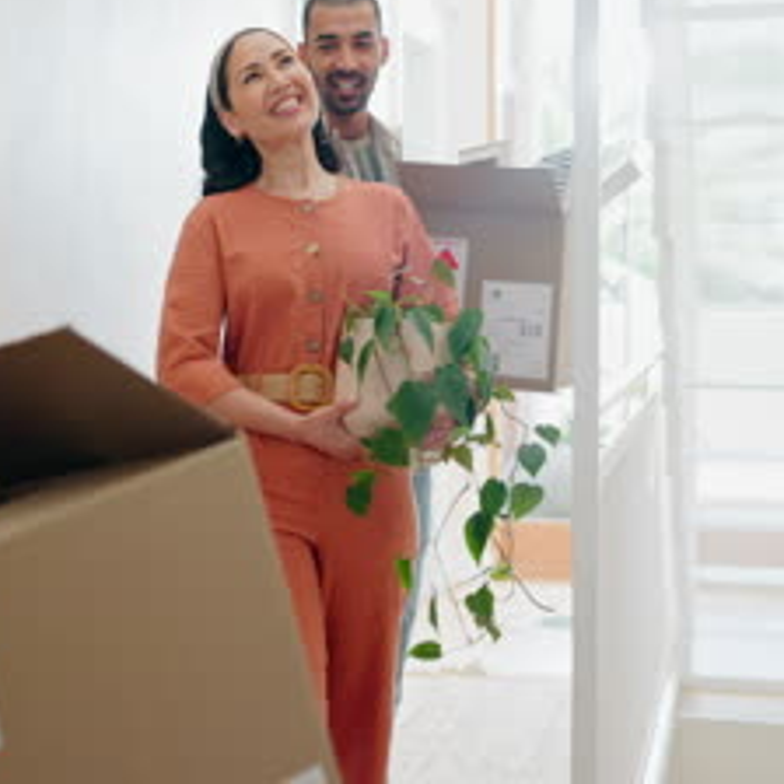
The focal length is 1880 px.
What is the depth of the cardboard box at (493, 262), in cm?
287.1
